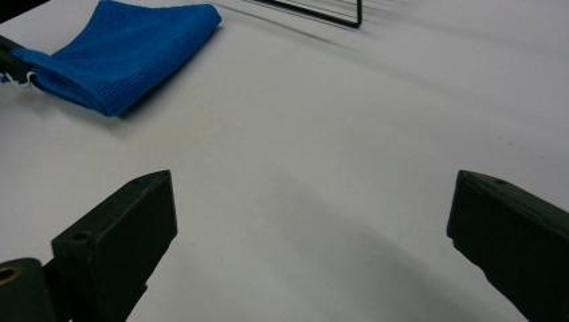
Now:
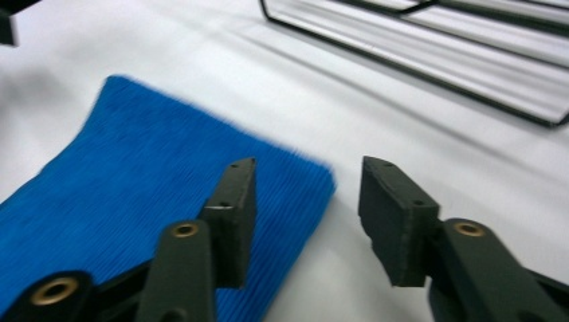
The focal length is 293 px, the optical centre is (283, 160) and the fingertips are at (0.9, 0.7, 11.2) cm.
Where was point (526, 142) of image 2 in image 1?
[343, 34]
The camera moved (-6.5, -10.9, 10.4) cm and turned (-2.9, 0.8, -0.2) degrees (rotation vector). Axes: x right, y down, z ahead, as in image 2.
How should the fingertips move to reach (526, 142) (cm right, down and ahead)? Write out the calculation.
Match in image 1: (343, 34)
Lens distortion: small
Without the rotation = (343, 34) rotated by (2.9, -0.8, 0.2) degrees = (341, 17)
Disparity in x = 341 - 526 = -185 px
Pixels from centre = 341 - 283 = 58 px
Depth = (focal length * move right - pixels from centre * move ahead) / disparity = (293 * (-6.5) - 58 * 10.4) / (-185) = (-1904.5 - 603.2) / (-185) = -2507.7 / (-185) = 13.6 cm
Right of the camera = (x - centre x) * depth / focal length = (526 - 283) * 13.6 / 293 = 11.3 cm
Down from the camera = (y - centre y) * depth / focal length = (142 - 160) * 13.6 / 293 = -0.8 cm
From the fingertips = (right, down, depth) - fingertips = (11.3, -0.8, 13.6) - (0.9, 0.7, 11.2) = (10.4, -1.5, 2.4) cm
Between the fingers? no
